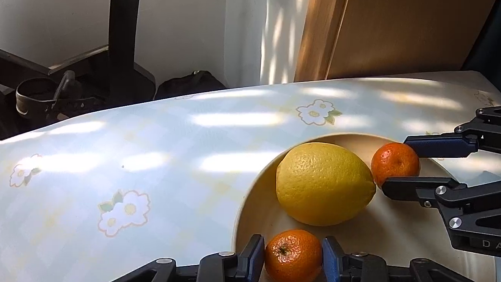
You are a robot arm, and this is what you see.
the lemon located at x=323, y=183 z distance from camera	0.166 m
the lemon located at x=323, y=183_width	0.064 m
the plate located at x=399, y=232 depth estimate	0.205 m
